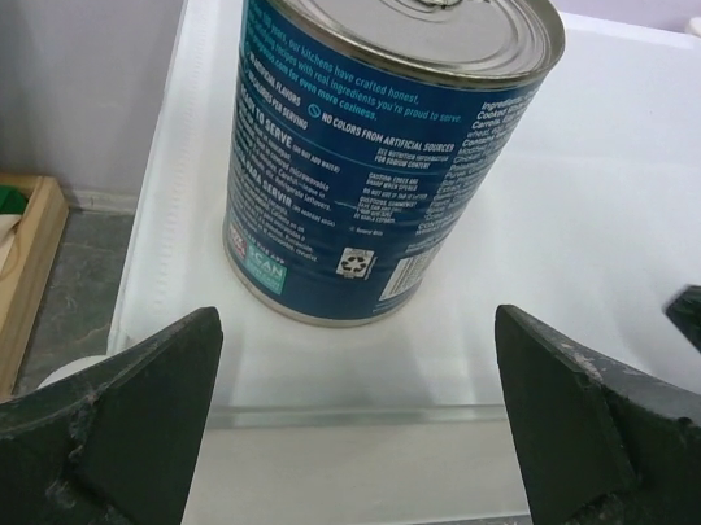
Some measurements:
[INFO] camera-to-point at (283, 455) distance: 20 cm
[INFO] the point at (329, 173) range from camera: 13 cm
[INFO] the point at (381, 503) depth estimate: 32 cm
[INFO] sensor-to-point at (139, 284) distance: 18 cm
[INFO] distance between the point at (275, 57) and the point at (139, 284): 10 cm
[INFO] the point at (275, 57) distance from viewpoint: 12 cm
[INFO] the point at (570, 481) distance to camera: 9 cm
